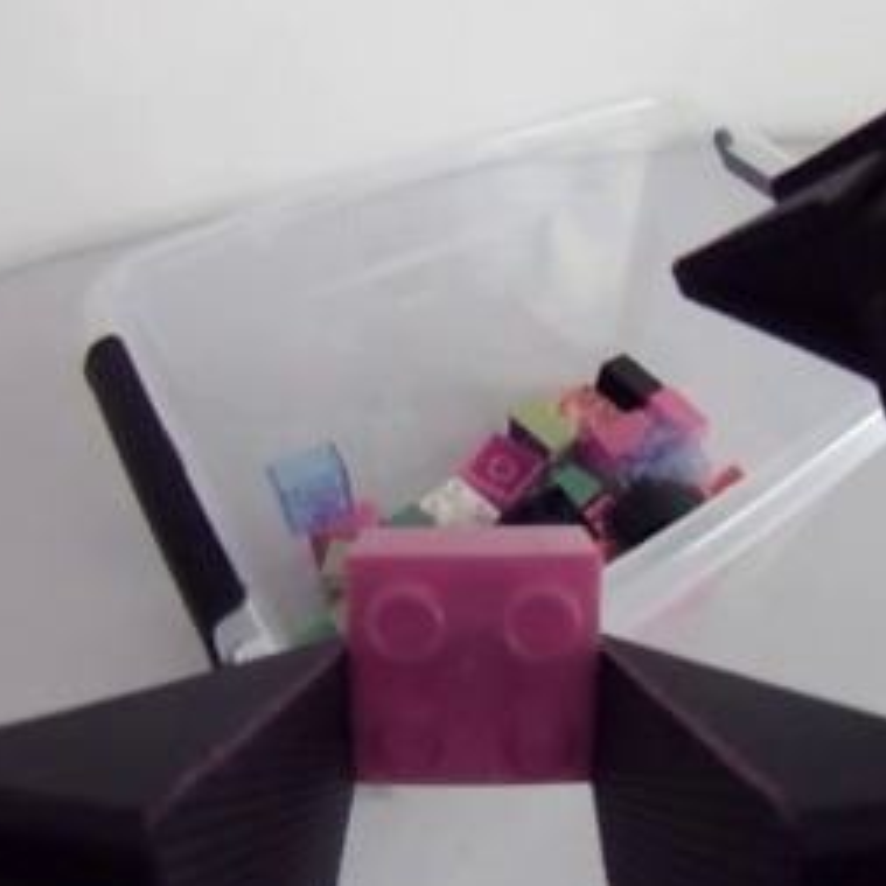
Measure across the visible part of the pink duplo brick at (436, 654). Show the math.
True size ≈ 3.0 cm
Opposite edges: (348, 654), (597, 654)
Size in pixels = 597 - 348 = 249 px
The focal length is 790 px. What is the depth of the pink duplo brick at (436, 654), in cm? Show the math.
Depth = focal length * true size / size in pixels = 790 * 3.0 / 249 = 9.5 cm
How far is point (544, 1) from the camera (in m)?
0.522
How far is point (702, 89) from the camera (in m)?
0.623
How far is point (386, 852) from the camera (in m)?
0.294
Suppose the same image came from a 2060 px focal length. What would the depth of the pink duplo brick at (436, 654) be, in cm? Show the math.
Depth = focal length * true size / size in pixels = 2060 * 3.0 / 249 = 24.8 cm
